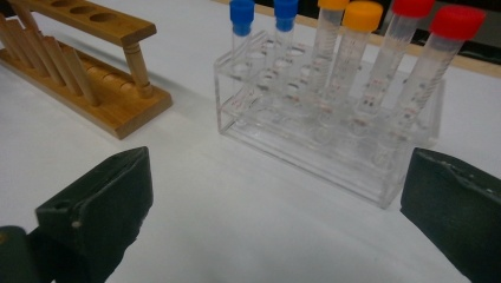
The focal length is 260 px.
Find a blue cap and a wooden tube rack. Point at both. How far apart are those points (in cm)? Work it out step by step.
Blue cap: pixel (242, 14), depth ≈ 16.2 cm
Wooden tube rack: pixel (121, 103), depth ≈ 25.0 cm
Difference in the image plane ≈ 12.9 cm
Depth difference = 25.0 − 16.2 = 8.8 cm
Distance = √(difference in the image plane² + depth difference²) = √(12.9² + 8.8²) = 15.6 cm
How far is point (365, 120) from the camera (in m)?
0.156
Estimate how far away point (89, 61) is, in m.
0.306
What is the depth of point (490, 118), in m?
0.273
